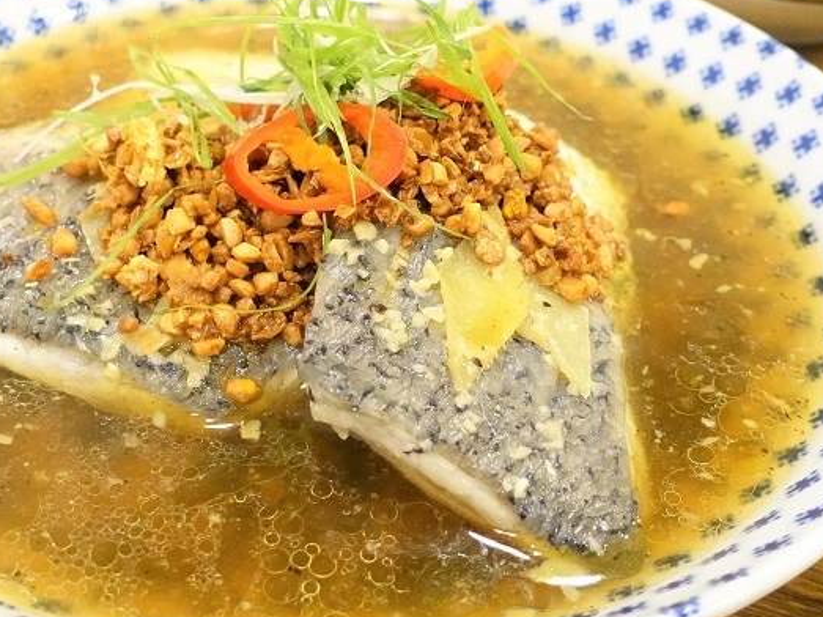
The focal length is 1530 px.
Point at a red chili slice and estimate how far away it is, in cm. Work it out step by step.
Location: (320, 161)
Edge pixels: (225, 173), (408, 147)
Size in pixels = sqrt((408 - 225)**2 + (173 - 147)**2) = 185 px
Real size ~ 3.3 cm
Distance from the camera = focal length * real size / size in pixels = 1530 * 3.3 / 185 = 27.3 cm
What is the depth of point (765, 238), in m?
0.310
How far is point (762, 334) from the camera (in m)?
0.290
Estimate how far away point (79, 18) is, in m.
0.372
